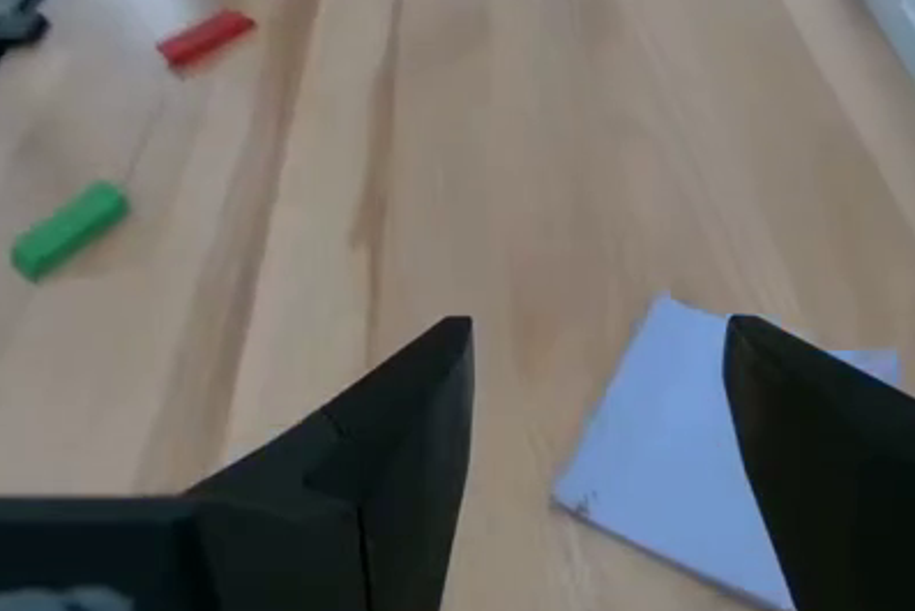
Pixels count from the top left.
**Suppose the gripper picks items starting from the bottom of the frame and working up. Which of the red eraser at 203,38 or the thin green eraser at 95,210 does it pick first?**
the thin green eraser

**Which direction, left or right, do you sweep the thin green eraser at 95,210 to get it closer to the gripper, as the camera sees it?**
right

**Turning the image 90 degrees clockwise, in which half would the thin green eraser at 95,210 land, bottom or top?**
top

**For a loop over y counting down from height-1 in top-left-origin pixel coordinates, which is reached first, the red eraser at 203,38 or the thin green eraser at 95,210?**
the thin green eraser

